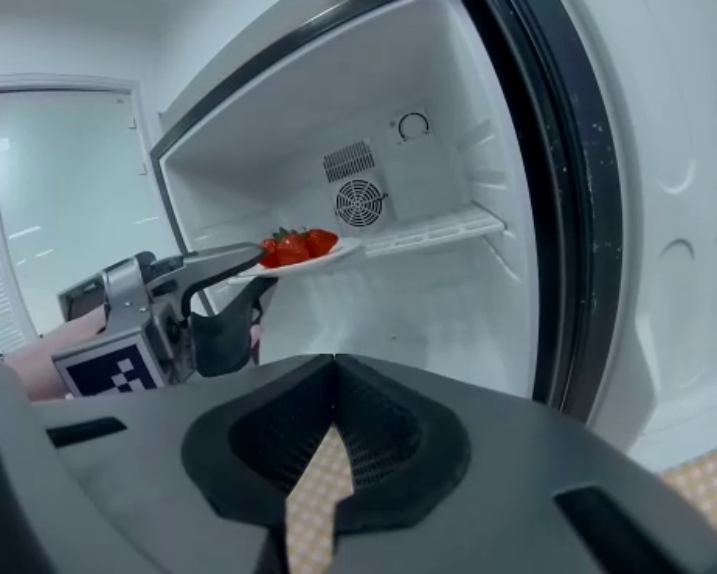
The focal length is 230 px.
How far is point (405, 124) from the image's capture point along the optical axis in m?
0.298

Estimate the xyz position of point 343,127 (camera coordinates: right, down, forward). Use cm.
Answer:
(-2.0, -25.4, 32.1)

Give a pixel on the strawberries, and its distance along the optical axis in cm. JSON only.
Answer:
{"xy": [300, 245], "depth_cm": 22.1}

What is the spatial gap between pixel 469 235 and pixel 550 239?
0.075 m

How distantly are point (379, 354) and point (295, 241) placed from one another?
0.901 feet

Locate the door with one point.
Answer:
(674, 162)

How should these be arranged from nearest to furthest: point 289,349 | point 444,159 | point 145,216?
point 444,159, point 289,349, point 145,216

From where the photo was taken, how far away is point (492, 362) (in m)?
0.315

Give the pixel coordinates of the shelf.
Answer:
[441, 228]

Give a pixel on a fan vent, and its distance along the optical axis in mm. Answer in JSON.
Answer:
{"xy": [357, 207], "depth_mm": 376}

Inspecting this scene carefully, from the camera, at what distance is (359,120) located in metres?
0.308

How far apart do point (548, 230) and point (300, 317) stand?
428mm

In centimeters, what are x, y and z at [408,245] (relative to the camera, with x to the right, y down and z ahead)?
(4.9, -3.9, 22.4)

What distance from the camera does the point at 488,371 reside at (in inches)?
12.04

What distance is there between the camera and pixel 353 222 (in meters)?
0.391

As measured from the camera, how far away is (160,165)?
8.77 inches

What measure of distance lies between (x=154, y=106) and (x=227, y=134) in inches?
68.31

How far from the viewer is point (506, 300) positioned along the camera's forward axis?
243mm

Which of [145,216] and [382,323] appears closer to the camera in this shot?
[382,323]

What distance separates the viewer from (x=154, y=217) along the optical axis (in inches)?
42.55
